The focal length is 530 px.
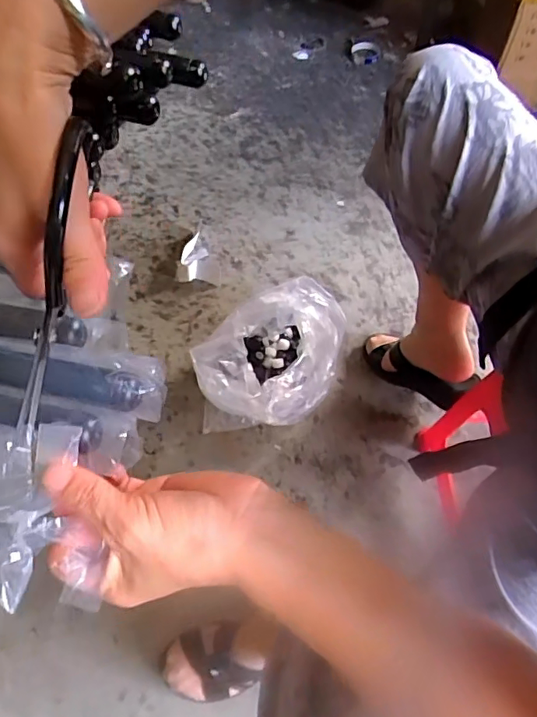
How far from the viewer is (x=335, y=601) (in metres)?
0.271

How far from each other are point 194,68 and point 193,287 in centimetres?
55.4

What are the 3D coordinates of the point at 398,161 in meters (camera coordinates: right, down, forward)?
(0.147, -0.222, 0.599)

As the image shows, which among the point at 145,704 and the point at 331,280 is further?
the point at 331,280

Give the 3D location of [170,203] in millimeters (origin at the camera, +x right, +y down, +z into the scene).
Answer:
(-214, -340, 1164)

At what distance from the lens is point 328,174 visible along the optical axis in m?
1.199

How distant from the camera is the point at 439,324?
2.401ft

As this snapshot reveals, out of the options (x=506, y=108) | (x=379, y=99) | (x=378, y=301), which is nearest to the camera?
(x=506, y=108)

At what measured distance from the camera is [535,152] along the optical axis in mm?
537

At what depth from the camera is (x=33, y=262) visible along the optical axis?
0.281 metres

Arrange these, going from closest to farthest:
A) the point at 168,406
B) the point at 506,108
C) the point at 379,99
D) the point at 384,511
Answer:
the point at 506,108
the point at 384,511
the point at 168,406
the point at 379,99

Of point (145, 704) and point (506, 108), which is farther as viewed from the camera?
point (145, 704)

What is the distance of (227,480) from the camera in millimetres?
301

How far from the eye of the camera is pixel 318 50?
144.4cm

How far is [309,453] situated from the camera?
0.865 m

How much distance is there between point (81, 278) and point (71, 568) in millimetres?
151

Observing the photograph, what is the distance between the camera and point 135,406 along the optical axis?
0.328m

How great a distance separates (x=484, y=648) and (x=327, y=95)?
1.333 meters

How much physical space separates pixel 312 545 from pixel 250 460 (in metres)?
0.582

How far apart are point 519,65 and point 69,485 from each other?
134.7 cm

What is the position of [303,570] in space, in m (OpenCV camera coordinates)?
(0.018, 0.109, 0.273)

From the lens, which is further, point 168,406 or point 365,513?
point 168,406

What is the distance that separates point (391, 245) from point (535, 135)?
0.554m
